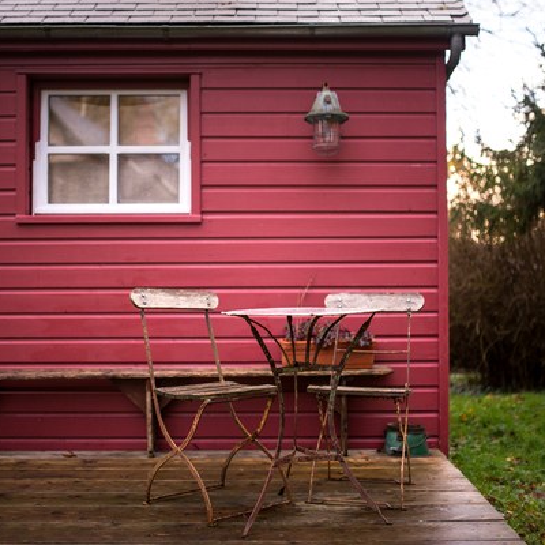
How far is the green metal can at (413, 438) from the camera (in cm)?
491.2
